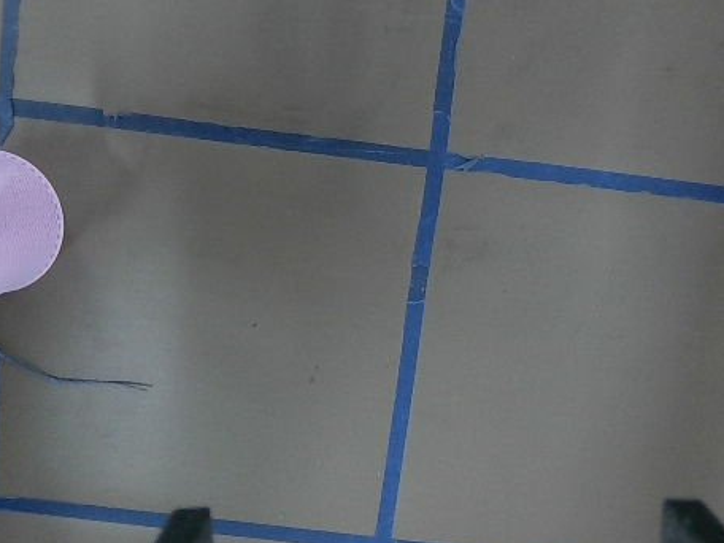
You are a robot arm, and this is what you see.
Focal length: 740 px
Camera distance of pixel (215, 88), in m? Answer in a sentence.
In camera coordinates, pixel (215, 88) has a depth of 0.420 m.
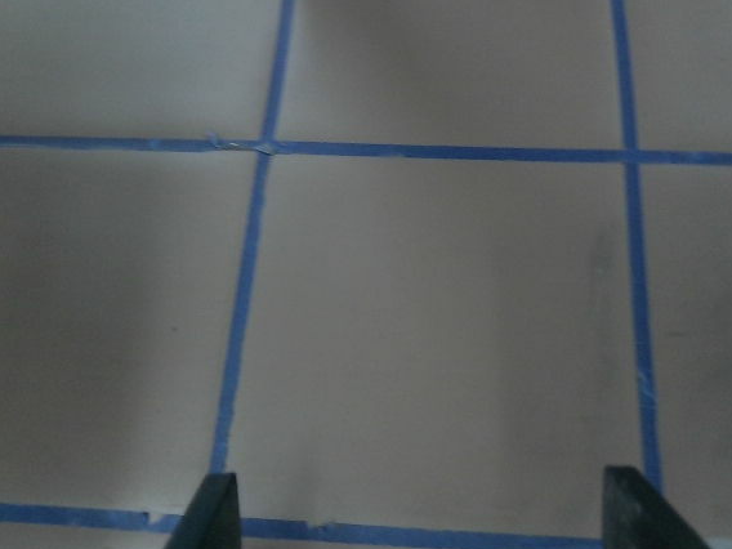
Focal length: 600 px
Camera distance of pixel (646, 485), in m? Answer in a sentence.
In camera coordinates, pixel (646, 485) has a depth of 0.133 m.
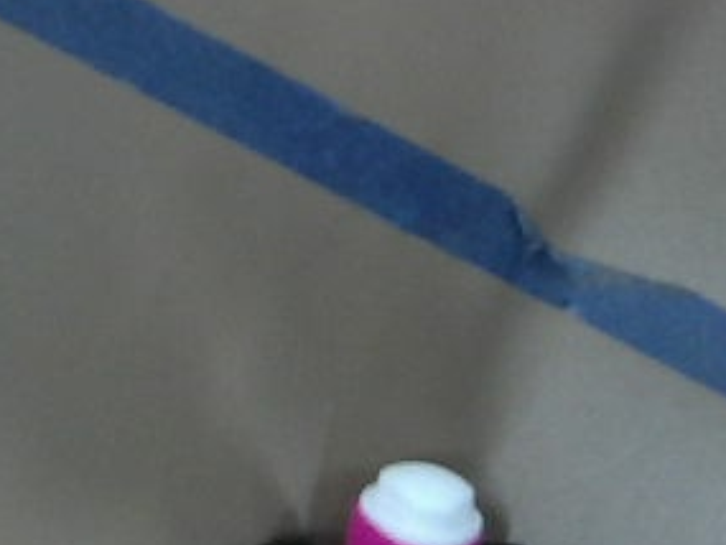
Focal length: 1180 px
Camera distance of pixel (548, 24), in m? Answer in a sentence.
In camera coordinates, pixel (548, 24) has a depth of 0.145 m.
